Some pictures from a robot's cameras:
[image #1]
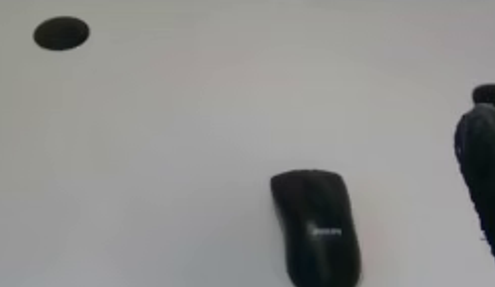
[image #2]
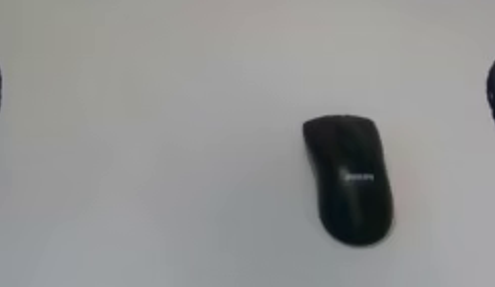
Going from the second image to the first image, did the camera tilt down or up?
up
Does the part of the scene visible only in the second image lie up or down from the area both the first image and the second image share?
down
